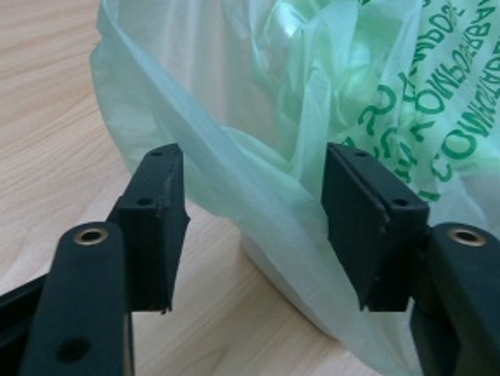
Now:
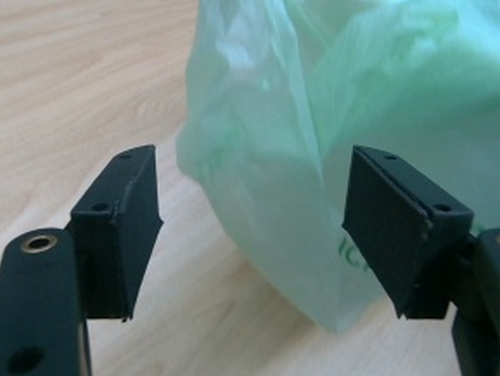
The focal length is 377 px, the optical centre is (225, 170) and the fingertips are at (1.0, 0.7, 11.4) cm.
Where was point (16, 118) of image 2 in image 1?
[10, 160]
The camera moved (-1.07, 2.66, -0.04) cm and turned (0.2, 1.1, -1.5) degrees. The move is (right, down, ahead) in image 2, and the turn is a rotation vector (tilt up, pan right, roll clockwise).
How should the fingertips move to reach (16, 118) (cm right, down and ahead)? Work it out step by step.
In image 1: (10, 160)
Lens distortion: small
Without the rotation = (10, 160) rotated by (-0.2, -1.1, 1.5) degrees = (1, 155)
Parallax in y = 155 - 118 = 37 px
Pixels from centre = 155 - 170 = -15 px
Depth = (focal length * move down - pixels from centre * move ahead) / parallax = (377 * 2.66 - (-15) * (-0.04)) / 37 = (1002.82 - 0.6) / 37 = 1002.22 / 37 = 27.1 cm
Right of the camera = (x - centre x) * depth / focal length = (16 - 225) * 27.1 / 377 = -15.0 cm
Down from the camera = (y - centre y) * depth / focal length = (118 - 170) * 27.1 / 377 = -3.7 cm
Offset = (right, down, depth) - fingertips = (-15.0, -3.7, 27.1) - (1.0, 0.7, 11.4) = (-16.0, -4.4, 15.7) cm
Would closing now pinch that exact spot? no
